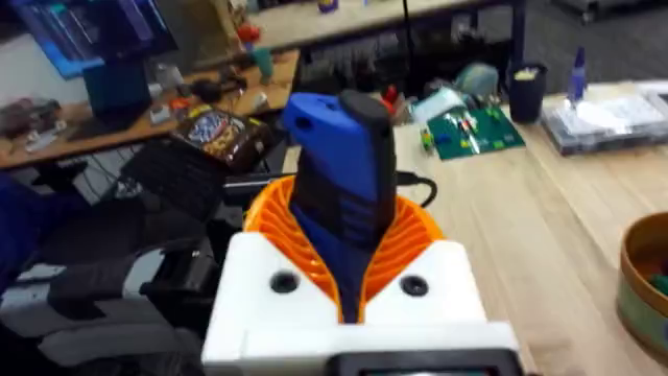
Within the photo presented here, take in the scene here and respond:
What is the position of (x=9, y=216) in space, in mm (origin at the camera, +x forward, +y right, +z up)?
(1506, -1300, -135)

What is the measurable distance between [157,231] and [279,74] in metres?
1.218

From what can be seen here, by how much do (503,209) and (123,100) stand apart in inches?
69.78

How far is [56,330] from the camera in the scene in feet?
1.317

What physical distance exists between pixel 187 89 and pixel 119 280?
1497mm

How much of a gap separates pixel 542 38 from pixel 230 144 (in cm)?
345.9

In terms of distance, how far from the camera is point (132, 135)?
58.10 inches

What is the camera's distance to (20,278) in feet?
1.340

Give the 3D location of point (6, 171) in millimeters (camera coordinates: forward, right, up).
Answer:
(1543, -1344, 43)

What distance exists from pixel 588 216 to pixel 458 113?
0.386 metres

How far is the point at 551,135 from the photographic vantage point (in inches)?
27.89

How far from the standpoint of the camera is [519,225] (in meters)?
0.576

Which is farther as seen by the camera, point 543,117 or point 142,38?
point 142,38

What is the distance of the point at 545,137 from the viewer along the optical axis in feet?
2.398

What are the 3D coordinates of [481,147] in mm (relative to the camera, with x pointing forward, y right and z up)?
(748, 280, 68)

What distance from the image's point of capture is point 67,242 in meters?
1.605

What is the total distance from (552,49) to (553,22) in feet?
2.132

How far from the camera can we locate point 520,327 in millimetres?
452

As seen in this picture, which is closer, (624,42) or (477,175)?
(477,175)

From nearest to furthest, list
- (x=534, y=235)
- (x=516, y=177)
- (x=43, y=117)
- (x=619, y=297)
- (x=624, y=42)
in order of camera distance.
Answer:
(x=619, y=297), (x=534, y=235), (x=516, y=177), (x=43, y=117), (x=624, y=42)

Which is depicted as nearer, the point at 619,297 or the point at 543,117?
the point at 619,297

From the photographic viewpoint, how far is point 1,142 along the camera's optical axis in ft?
5.783

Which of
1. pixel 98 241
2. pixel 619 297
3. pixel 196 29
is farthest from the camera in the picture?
pixel 196 29
